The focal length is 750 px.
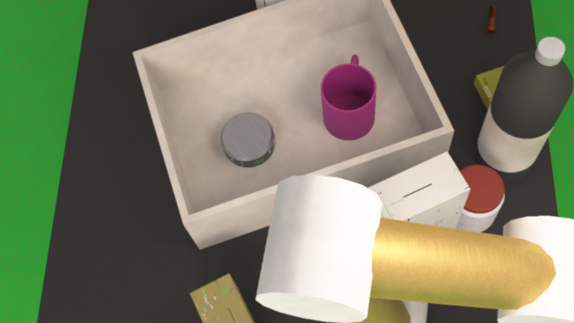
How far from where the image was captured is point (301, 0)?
1162 mm

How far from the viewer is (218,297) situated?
39.97 inches

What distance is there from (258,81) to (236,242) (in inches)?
11.03

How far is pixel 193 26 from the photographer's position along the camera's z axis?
130.4 centimetres

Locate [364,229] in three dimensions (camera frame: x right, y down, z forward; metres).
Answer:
(0.067, 0.058, 0.646)

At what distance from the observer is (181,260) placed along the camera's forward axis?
1.136 meters

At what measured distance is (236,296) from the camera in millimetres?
1014

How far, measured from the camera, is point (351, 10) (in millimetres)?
1233

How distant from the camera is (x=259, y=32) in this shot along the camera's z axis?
1199 mm

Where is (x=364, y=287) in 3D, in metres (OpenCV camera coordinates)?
(0.066, 0.106, 0.635)

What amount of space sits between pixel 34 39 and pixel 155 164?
3.643 ft

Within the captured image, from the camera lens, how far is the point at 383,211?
0.907 m

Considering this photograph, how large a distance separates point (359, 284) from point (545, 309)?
0.237m

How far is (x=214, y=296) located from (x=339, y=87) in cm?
39.3

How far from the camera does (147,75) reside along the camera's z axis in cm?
115.2

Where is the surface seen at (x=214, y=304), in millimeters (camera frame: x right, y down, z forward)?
(-98, 194, 1012)
